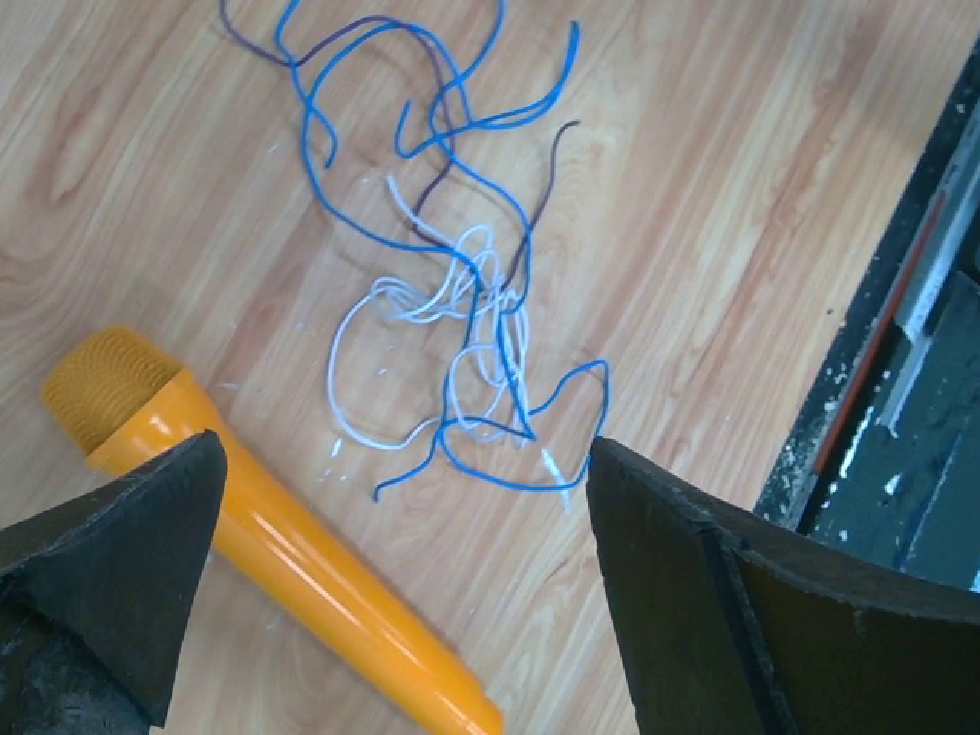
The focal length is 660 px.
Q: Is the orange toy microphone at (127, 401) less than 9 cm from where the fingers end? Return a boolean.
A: False
